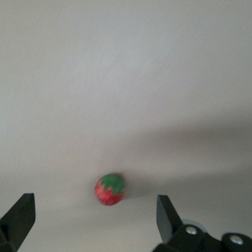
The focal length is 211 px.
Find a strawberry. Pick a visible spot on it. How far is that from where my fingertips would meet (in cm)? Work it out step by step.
Where the fingertips would meet: pixel (97, 199), depth ~ 16.4 cm
Strawberry: pixel (110, 189), depth ~ 22.1 cm
Forward = object depth - fingertip depth = 22.1 - 16.4 = 5.7 cm
Right of the fingertips ~ 1.0 cm
Down from the fingertips ~ 1.0 cm
Distance = sqrt(forward**2 + right**2 + down**2) = sqrt(5.7**2 + 1.0**2 + 1.0**2) = 5.9 cm
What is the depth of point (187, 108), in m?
0.21
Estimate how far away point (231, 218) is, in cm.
20.8
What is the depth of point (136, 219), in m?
0.24
